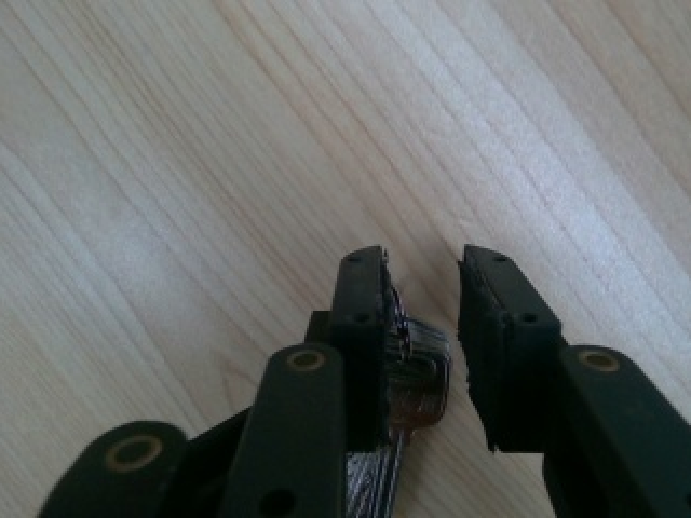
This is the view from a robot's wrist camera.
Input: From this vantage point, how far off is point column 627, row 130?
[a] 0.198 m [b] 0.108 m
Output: b
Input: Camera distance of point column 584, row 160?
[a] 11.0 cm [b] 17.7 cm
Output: a
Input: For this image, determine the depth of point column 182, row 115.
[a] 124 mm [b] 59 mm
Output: a
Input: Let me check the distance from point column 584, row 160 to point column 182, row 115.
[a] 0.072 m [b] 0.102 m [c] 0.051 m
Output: b
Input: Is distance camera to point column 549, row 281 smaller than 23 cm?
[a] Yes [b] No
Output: a
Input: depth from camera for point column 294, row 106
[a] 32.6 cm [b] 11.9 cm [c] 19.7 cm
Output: b
